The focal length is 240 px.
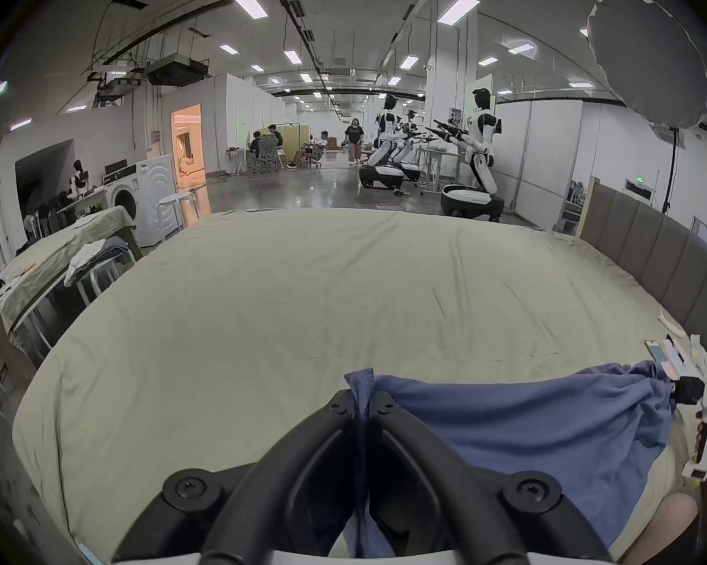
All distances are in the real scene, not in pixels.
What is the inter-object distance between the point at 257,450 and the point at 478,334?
36.0 cm

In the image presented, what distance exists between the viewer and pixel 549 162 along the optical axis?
2.099m

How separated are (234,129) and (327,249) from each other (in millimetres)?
7512

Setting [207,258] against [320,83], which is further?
[320,83]

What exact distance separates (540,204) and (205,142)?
807.9 cm

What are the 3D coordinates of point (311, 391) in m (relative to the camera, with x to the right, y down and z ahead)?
(-0.052, 0.133, 0.271)

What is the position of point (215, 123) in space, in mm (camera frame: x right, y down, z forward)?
(-3984, -4541, 5153)

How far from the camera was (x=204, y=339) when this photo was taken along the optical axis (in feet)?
1.095

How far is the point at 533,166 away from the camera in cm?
243.2

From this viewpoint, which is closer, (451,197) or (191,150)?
(451,197)

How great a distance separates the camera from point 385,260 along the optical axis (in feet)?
1.883

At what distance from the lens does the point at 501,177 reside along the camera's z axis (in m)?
3.235

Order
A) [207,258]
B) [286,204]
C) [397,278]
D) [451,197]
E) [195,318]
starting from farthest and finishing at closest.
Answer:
[286,204], [451,197], [207,258], [397,278], [195,318]

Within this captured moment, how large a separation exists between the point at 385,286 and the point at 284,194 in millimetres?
3663

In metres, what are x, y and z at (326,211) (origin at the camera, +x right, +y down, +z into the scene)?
(-0.108, -0.284, 0.930)

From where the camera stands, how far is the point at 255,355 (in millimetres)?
315

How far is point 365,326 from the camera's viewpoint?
0.373 m

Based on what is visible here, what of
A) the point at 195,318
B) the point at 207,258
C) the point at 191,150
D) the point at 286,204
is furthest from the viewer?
the point at 191,150

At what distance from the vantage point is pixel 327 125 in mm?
6722

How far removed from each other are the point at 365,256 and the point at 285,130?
25.926 feet

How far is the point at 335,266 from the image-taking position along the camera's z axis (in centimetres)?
54.2

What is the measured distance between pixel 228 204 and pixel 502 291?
3.771m

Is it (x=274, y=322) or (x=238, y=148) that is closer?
(x=274, y=322)
